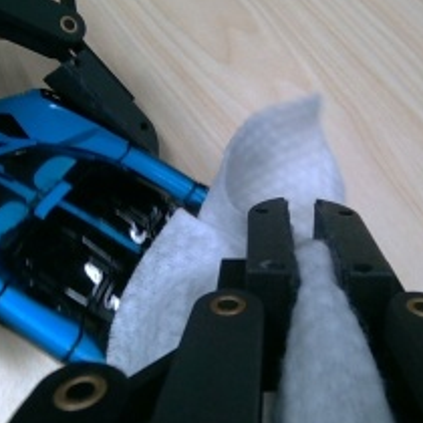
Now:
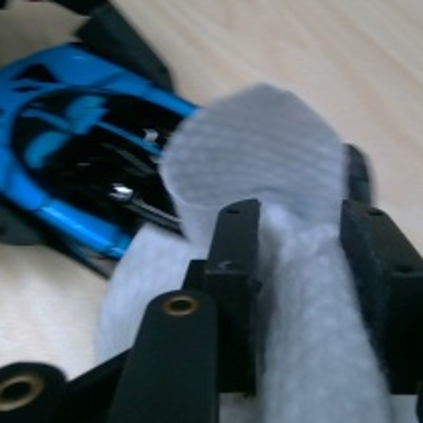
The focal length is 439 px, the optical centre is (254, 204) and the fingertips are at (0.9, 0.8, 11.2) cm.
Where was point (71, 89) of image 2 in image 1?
[40, 148]
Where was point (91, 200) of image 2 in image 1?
[55, 292]
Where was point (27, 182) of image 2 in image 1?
out of view
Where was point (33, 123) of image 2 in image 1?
out of view
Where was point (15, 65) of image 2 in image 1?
out of view
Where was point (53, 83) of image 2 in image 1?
[20, 139]
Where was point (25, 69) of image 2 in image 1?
out of view
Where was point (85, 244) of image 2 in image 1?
[45, 347]
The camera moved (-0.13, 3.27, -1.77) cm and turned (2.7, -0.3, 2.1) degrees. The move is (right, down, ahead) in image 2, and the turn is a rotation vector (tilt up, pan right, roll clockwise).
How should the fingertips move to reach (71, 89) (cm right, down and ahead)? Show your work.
In image 1: (40, 148)
Lens distortion: small
Without the rotation = (40, 148) rotated by (-2.7, 0.3, -2.1) degrees = (42, 177)
Parallax in y = 177 - 89 = 88 px
Pixels from centre = 177 - 204 = -27 px
Depth = (focal length × move down - pixels from centre × move ahead) / parallax = (439 × 3.27 - (-27) × (-1.77)) / 88 = (1435.53 - 47.79) / 88 = 1387.74 / 88 = 15.8 cm
Right of the camera = (x - centre x) × depth / focal length = (71 - 254) × 15.8 / 439 = -6.6 cm
Down from the camera = (y - centre y) × depth / focal length = (89 - 204) × 15.8 / 439 = -4.1 cm
From the fingertips = (right, down, depth) - fingertips = (-6.6, -4.1, 15.8) - (0.9, 0.8, 11.2) = (-7.5, -4.9, 4.6) cm
Between the fingers? no
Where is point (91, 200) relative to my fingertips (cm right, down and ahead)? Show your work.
In image 1: (55, 292)
Lens distortion: small
Without the rotation = (55, 292) rotated by (-2.7, 0.3, -2.1) degrees = (59, 321)
Parallax in y = 321 - 200 = 121 px
Pixels from centre = 321 - 204 = 117 px
Depth = (focal length × move down - pixels from centre × move ahead) / parallax = (439 × 3.27 - 117 × (-1.77)) / 121 = (1435.53 - (-207.09)) / 121 = 1642.62 / 121 = 13.6 cm
Right of the camera = (x - centre x) × depth / focal length = (91 - 254) × 13.6 / 439 = -5.0 cm
Down from the camera = (y - centre y) × depth / focal length = (200 - 204) × 13.6 / 439 = -0.1 cm
From the fingertips = (right, down, depth) - fingertips = (-5.0, -0.1, 13.6) - (0.9, 0.8, 11.2) = (-5.9, -0.9, 2.4) cm
Between the fingers? no
